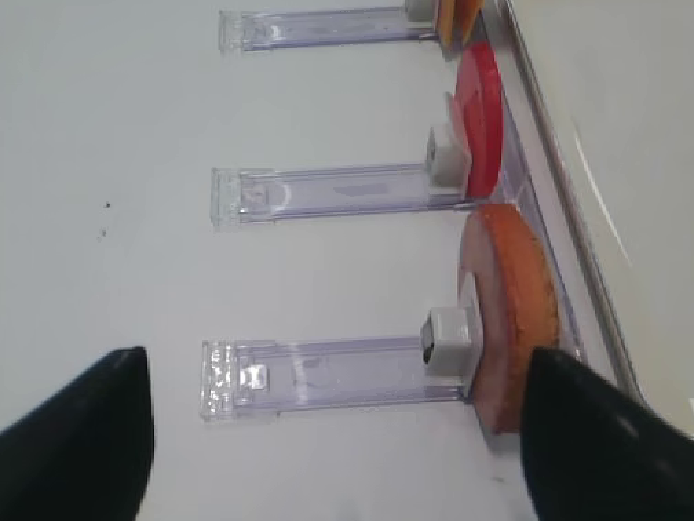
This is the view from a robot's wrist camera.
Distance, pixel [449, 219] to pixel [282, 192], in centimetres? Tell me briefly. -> The distance from pixel [449, 219] to pixel [282, 192] is 9.9 cm.
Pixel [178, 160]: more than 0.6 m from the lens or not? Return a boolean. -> False
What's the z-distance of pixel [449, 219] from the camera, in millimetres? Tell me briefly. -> The range from the camera to pixel [449, 219] is 388 mm.
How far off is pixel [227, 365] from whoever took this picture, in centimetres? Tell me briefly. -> The distance between the lens and pixel [227, 365] is 34.0 cm.
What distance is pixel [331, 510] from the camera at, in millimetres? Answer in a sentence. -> In this image, the depth of pixel [331, 510] is roughly 304 mm.
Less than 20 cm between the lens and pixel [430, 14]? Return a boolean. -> False
